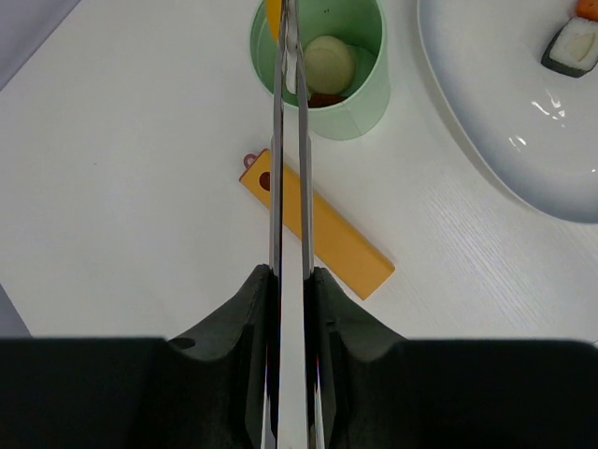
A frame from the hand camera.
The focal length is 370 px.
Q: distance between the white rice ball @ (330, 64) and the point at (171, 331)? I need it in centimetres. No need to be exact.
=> 39 cm
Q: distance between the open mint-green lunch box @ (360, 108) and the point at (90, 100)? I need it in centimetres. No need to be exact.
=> 40 cm
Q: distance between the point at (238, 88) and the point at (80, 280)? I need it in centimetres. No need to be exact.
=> 36 cm
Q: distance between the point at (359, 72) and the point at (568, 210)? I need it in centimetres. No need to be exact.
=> 25 cm
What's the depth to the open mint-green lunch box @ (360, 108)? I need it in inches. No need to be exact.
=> 12 in
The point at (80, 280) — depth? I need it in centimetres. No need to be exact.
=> 53 cm
